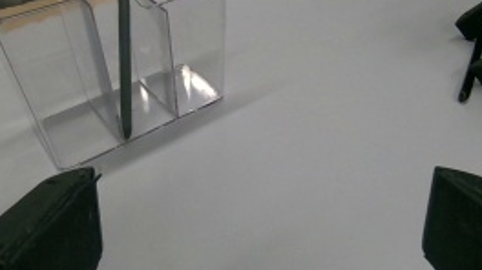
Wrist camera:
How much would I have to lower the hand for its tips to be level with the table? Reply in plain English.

The drop is 9 cm.

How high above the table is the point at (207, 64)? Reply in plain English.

Its height is 4 cm.

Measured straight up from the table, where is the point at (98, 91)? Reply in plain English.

Its height is 5 cm.

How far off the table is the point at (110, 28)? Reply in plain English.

It's 8 cm up.

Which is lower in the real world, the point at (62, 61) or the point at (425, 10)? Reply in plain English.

It's the point at (425, 10).

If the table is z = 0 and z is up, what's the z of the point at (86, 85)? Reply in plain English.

It's 5 cm up.

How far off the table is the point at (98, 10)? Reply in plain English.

It's 9 cm up.

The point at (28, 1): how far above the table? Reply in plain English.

Its height is 8 cm.

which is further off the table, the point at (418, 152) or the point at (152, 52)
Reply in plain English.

The point at (152, 52) is higher.

